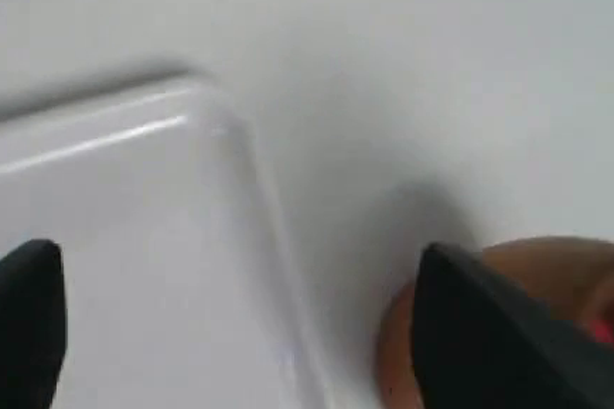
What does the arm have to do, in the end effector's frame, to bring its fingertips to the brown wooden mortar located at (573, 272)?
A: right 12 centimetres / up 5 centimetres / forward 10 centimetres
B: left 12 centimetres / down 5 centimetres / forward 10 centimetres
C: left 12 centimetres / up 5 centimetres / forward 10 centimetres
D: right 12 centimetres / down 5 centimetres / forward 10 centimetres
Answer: D
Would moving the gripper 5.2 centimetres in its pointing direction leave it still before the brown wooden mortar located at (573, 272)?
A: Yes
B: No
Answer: A
